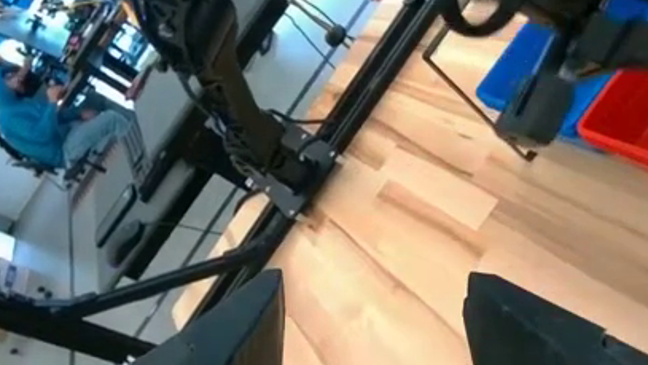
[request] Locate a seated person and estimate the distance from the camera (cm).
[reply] (27, 117), 385.9 cm
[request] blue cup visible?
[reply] no
